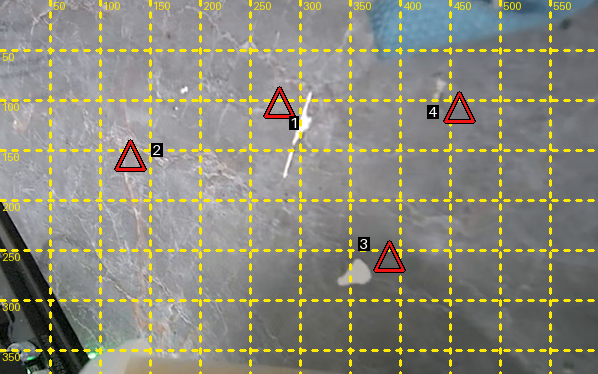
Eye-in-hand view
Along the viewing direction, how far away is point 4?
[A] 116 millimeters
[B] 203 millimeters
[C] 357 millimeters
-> A
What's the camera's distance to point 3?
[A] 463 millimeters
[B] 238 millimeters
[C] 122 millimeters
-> C
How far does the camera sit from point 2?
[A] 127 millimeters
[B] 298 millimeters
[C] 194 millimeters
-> C
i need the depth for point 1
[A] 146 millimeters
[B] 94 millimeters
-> A
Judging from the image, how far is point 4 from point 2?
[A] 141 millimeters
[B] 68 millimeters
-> A
